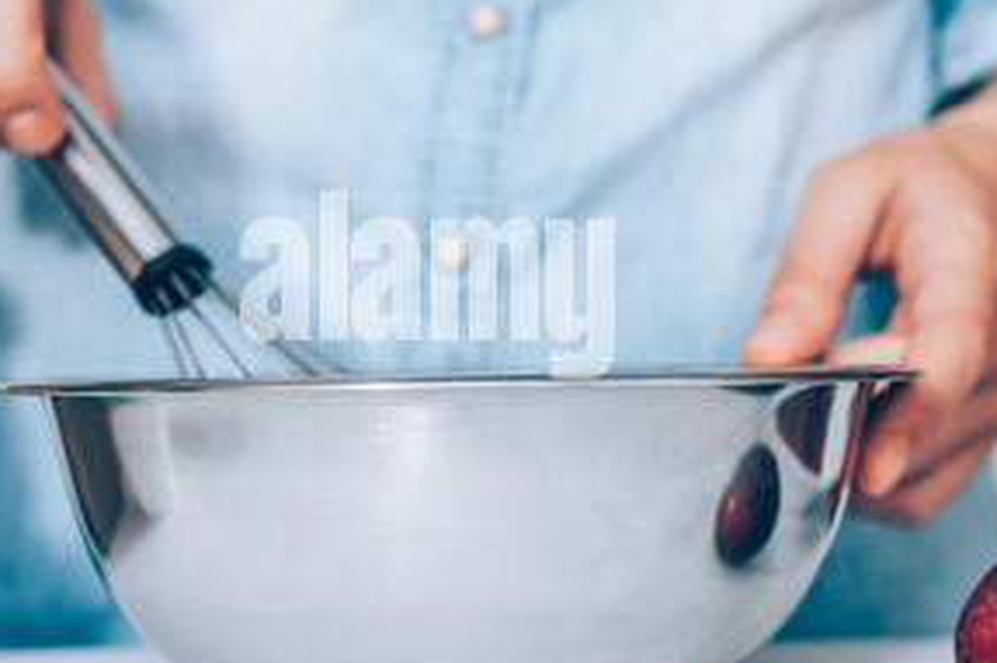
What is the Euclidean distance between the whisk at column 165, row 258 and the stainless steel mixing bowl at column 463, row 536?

173 millimeters

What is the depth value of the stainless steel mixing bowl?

647 millimeters

